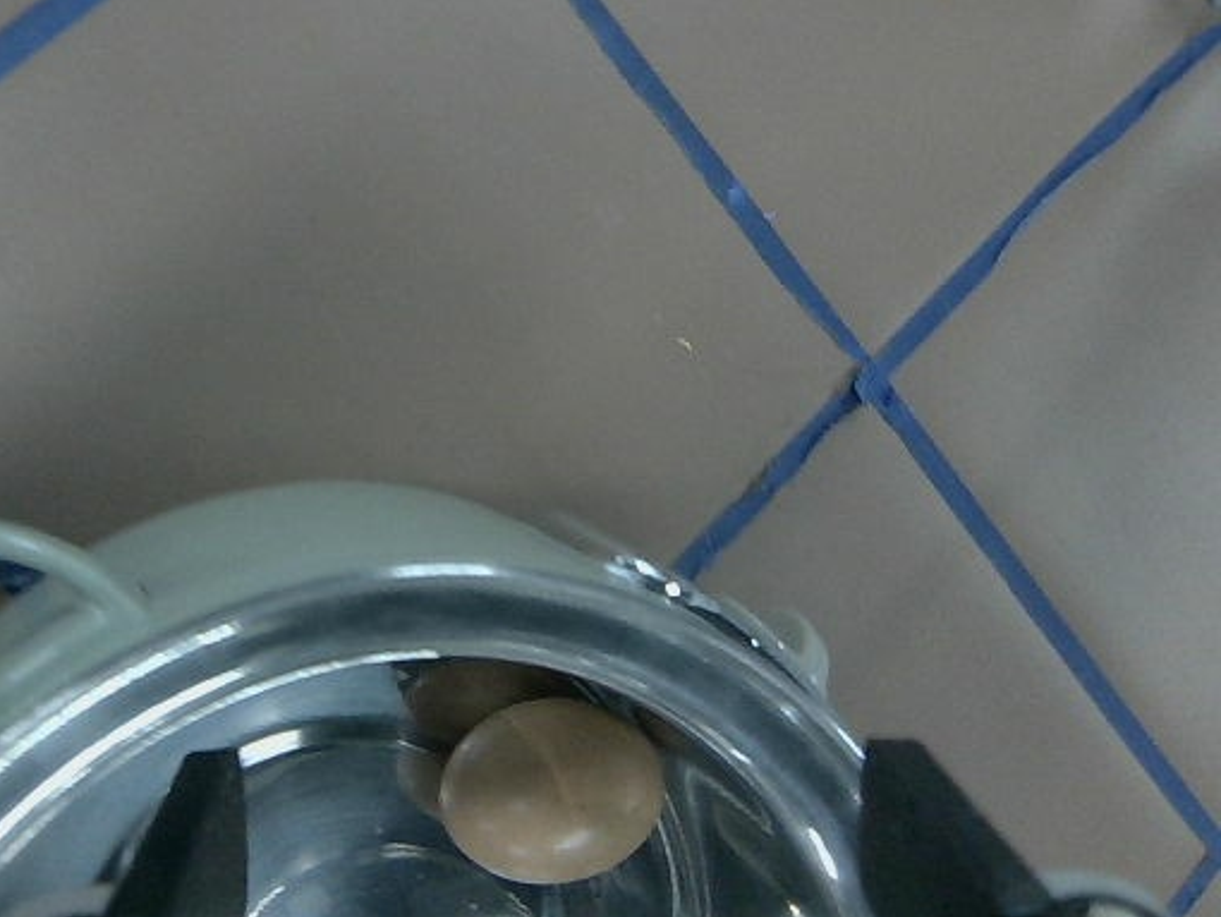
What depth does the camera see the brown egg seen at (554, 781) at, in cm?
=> approx. 26.7 cm
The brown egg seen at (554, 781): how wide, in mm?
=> approx. 56 mm
